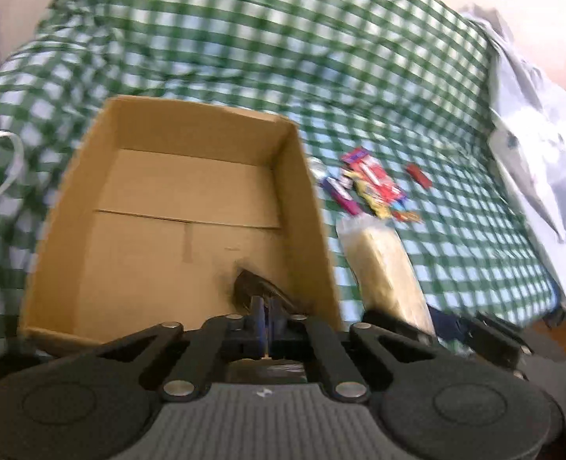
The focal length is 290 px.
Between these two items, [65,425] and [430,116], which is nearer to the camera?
[65,425]

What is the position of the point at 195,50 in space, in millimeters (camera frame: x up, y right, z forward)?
(399, -188, 539)

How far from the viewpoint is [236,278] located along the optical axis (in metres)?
0.34

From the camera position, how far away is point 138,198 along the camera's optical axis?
0.37 metres

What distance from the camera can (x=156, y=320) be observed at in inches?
11.39

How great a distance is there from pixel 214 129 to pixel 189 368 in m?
0.40

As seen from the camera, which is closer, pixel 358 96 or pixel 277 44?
pixel 277 44

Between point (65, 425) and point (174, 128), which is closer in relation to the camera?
point (65, 425)

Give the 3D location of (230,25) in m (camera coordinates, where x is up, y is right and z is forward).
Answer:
(0.449, -0.107, 0.519)

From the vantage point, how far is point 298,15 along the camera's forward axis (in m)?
0.53

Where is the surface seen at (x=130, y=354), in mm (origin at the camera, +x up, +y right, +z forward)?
(-37, -44, 72)

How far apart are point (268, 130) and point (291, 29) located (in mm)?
334

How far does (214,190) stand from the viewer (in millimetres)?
421

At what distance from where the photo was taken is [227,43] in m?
0.55

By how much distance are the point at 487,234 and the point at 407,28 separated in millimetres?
583

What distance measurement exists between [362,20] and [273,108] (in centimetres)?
32.6

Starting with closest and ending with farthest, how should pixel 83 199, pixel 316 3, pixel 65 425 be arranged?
pixel 65 425 → pixel 83 199 → pixel 316 3

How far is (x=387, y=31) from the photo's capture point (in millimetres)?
585

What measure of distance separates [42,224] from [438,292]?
656 mm

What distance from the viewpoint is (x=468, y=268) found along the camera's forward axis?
53.4cm

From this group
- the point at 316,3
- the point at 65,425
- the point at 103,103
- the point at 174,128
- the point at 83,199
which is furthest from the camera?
the point at 316,3

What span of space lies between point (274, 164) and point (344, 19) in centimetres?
42.9

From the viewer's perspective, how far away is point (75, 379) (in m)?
0.05
